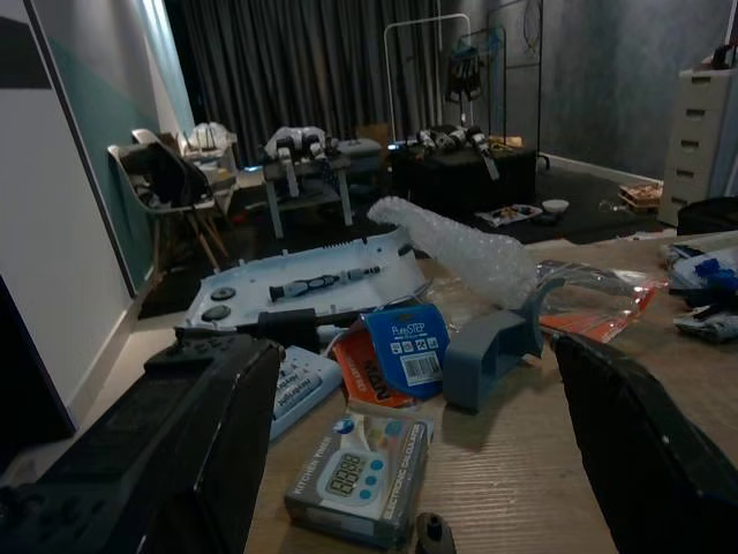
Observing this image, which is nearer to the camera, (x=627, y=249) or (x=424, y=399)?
(x=424, y=399)

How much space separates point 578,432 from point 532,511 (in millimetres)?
227

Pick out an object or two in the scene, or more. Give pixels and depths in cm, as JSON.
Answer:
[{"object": "blue card", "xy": [406, 347], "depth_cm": 41.0}, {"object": "boxed timer", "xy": [359, 478], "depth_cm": 29.0}]

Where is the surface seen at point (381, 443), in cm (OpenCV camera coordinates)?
(0.4, 11.2, 31.5)

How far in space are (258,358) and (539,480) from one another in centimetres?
27.9

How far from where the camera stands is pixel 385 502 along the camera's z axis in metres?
0.269

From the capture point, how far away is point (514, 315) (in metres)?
0.416

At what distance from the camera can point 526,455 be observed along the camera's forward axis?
32.4 cm

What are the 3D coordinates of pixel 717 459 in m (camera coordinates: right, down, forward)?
(0.049, 0.026, 0.067)

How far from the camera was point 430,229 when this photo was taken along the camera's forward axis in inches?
19.71

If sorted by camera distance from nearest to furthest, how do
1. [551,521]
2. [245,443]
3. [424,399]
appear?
[245,443] < [551,521] < [424,399]

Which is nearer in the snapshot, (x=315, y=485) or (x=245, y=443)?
(x=245, y=443)

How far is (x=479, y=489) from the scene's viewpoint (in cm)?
30.1

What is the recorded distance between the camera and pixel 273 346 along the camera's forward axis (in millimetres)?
97

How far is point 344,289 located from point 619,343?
30.7 centimetres

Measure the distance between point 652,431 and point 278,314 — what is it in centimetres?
42.1

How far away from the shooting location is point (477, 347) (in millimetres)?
367

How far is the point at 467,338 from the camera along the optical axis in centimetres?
37.9
